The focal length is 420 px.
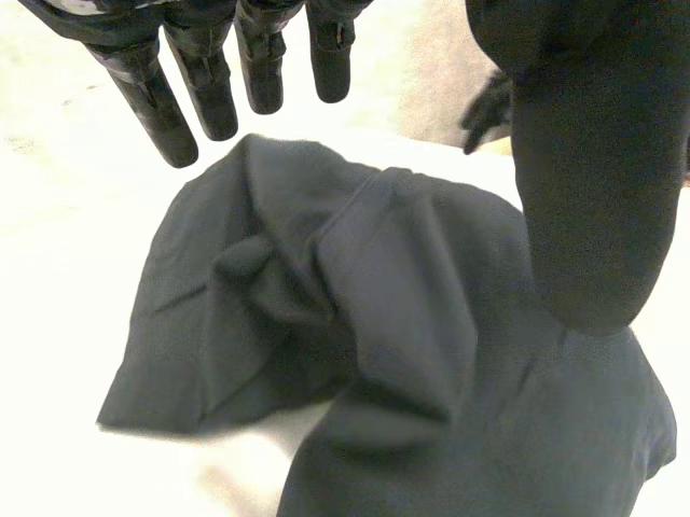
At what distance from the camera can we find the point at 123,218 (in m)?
0.608

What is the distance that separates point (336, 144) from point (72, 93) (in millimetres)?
470

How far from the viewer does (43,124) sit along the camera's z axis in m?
0.580

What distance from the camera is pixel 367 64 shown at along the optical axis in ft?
3.211

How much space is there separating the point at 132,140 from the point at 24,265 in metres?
0.263

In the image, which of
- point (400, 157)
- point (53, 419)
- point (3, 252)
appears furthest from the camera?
point (400, 157)

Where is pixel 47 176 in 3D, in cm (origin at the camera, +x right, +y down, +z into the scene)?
(-42.8, -12.4, 60.3)

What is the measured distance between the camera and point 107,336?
0.385 meters

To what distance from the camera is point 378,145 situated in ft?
2.847

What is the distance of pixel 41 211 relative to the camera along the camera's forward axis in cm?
61.1

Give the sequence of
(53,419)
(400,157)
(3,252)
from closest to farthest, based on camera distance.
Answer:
(53,419) → (3,252) → (400,157)

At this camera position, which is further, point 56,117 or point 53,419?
point 56,117

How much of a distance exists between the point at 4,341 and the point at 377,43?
91.1cm

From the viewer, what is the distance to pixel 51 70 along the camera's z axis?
1.863ft

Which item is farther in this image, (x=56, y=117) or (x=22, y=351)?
(x=56, y=117)

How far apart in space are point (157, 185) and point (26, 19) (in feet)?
0.892

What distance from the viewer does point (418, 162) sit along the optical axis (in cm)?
76.3

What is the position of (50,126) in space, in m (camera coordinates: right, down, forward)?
(-0.414, -0.190, 0.586)

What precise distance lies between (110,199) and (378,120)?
0.662 meters

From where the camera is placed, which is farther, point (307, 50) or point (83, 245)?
point (307, 50)

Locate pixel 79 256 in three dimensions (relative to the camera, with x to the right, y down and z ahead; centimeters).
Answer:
(-32.8, -0.6, 51.7)

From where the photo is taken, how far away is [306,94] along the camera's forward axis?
89.9 cm

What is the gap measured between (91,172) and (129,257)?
232 mm
